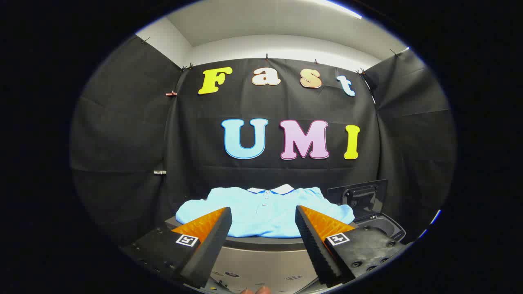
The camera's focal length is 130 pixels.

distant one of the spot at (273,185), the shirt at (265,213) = the spot at (273,185)
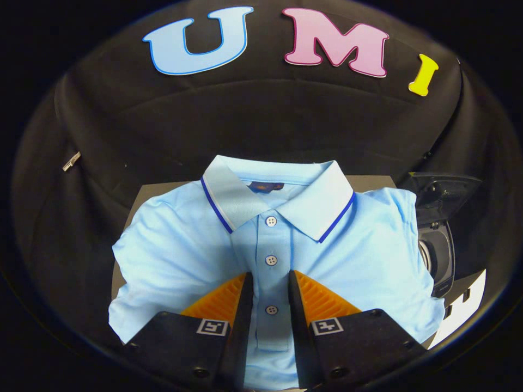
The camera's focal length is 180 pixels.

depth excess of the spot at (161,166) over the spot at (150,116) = 8.6 inches
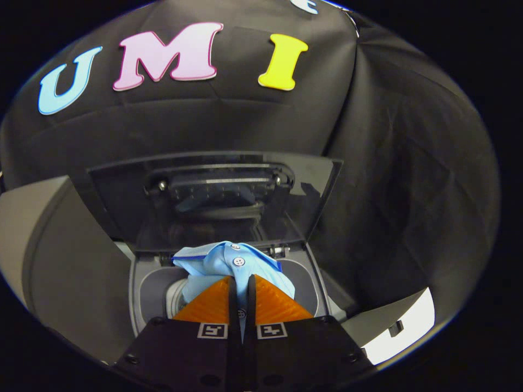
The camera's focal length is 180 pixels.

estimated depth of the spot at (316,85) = 19.8 inches
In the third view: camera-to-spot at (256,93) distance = 19.8 inches
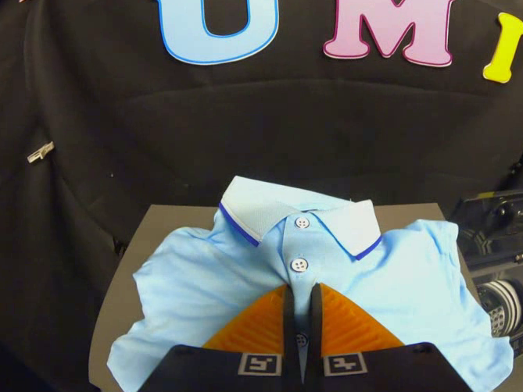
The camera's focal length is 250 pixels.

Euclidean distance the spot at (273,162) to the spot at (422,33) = 23.1 inches
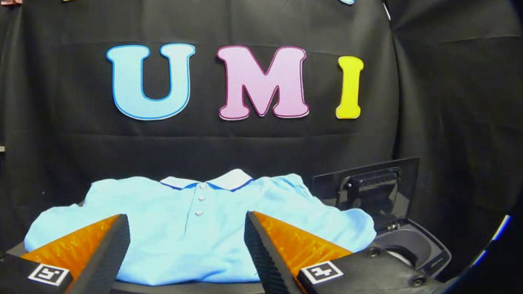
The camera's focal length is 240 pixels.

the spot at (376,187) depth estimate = 17.9 inches
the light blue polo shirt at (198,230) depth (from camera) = 8.1 inches
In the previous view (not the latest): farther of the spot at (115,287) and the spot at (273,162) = the spot at (273,162)
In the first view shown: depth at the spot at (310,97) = 34.2 inches
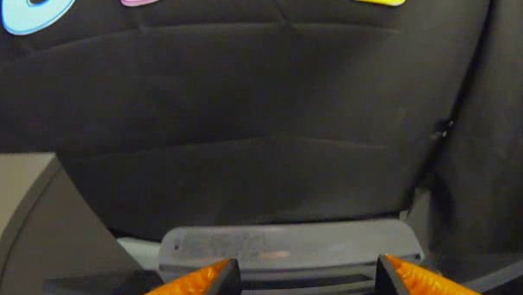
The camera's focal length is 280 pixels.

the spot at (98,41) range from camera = 19.9 inches
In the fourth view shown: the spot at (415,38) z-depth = 15.8 inches
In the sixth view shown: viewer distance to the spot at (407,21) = 18.5 inches
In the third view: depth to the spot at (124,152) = 19.0 inches
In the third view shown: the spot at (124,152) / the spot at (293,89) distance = 26.4 inches
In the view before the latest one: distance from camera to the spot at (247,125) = 34.4 inches
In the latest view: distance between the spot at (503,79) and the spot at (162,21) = 29.6 inches
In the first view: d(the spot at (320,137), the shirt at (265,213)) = 31.2 inches
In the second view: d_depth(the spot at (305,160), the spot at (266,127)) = 5.0 inches
